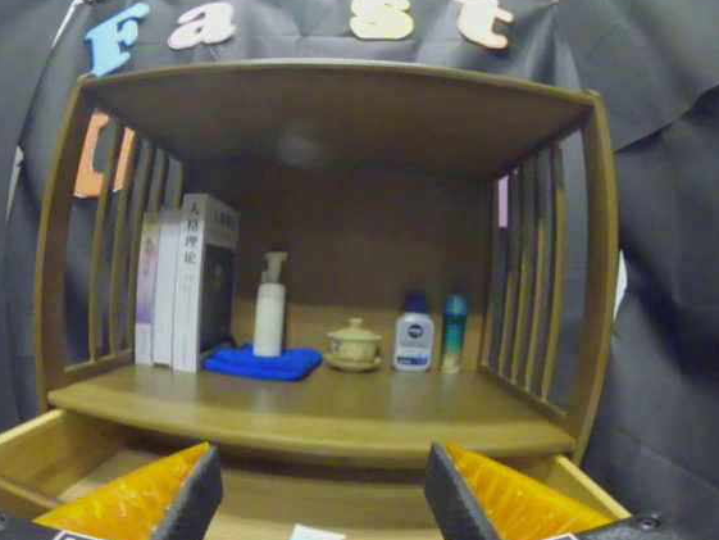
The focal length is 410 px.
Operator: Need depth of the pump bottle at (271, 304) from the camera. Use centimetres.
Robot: 61.9 centimetres
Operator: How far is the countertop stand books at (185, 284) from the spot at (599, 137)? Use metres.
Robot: 0.524 metres
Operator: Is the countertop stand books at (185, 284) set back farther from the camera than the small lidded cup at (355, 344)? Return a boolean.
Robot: false
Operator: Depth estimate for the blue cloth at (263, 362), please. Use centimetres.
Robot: 52.5 centimetres
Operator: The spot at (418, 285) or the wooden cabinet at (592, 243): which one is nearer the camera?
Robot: the wooden cabinet at (592, 243)
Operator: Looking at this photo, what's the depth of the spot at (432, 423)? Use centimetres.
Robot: 38.0 centimetres
